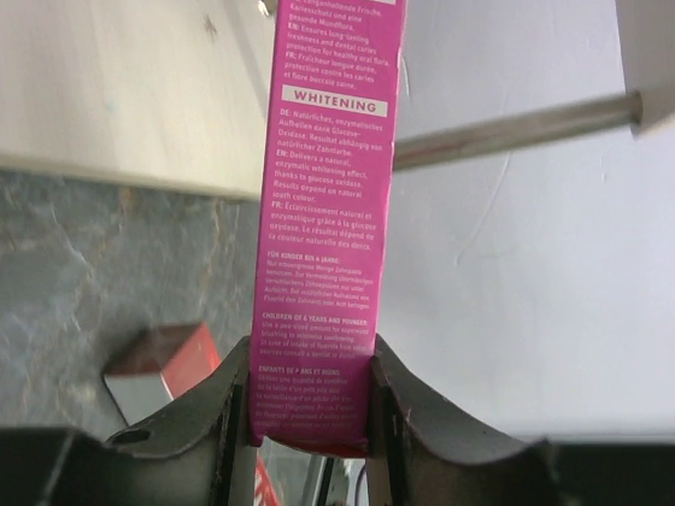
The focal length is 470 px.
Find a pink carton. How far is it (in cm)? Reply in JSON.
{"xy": [338, 41], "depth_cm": 11.4}
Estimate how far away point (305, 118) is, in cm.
11.3
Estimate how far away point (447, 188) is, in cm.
58.8
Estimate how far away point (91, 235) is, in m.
0.276
